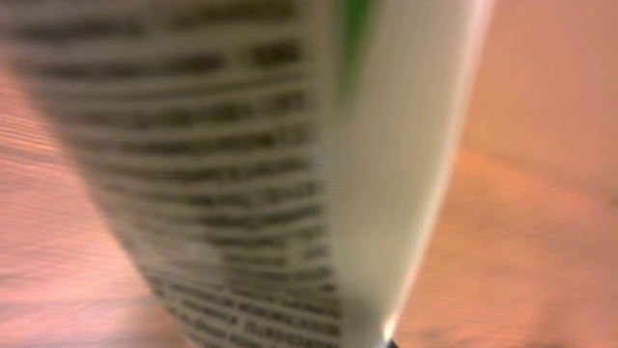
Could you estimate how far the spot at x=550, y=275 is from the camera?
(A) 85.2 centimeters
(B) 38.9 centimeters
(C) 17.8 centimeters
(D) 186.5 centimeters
(B)
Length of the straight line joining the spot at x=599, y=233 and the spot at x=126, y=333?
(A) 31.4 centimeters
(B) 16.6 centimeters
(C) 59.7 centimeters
(C)
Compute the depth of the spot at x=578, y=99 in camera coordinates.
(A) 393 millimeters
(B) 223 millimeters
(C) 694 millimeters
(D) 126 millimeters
(A)
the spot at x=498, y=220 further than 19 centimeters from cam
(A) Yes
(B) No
(A)
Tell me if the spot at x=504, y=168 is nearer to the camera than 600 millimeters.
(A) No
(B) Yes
(B)
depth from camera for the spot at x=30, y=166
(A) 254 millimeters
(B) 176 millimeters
(A)
